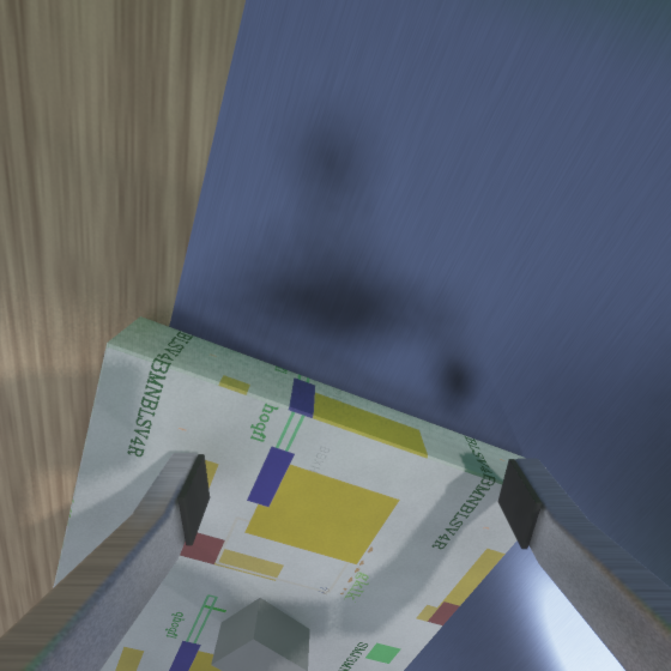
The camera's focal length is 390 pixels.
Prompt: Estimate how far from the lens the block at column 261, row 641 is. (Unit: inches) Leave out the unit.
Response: 5.6

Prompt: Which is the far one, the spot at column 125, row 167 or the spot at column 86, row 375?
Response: spot at column 86, row 375

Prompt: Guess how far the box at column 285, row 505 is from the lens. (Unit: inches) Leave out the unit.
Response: 5.3

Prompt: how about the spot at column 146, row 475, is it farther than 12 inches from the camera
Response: No.

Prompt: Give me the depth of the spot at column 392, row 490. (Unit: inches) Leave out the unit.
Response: 5.2

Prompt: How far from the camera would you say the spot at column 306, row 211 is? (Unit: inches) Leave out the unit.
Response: 4.6

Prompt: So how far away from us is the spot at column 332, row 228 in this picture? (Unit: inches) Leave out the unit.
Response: 4.7

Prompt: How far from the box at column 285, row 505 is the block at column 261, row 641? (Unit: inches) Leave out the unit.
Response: 2.2

